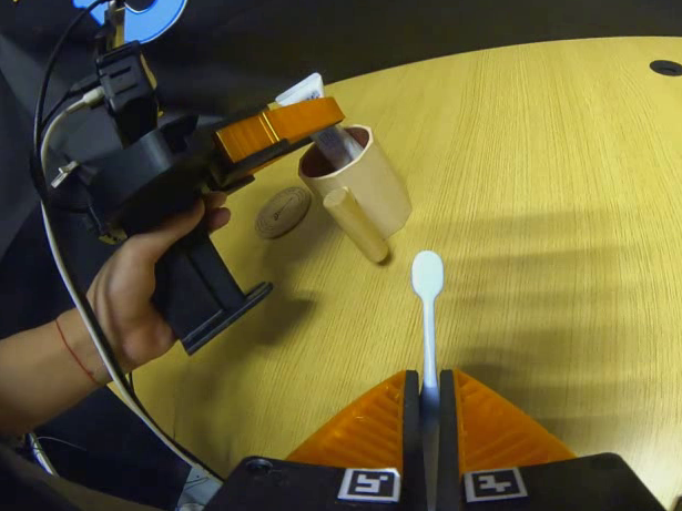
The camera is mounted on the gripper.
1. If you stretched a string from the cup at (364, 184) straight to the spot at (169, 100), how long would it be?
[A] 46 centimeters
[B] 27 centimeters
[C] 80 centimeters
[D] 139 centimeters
[C] 80 centimeters
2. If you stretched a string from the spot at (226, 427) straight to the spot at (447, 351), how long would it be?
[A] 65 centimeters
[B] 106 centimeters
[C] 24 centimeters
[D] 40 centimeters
[C] 24 centimeters
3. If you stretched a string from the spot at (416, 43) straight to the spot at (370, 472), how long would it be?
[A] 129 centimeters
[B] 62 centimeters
[B] 62 centimeters
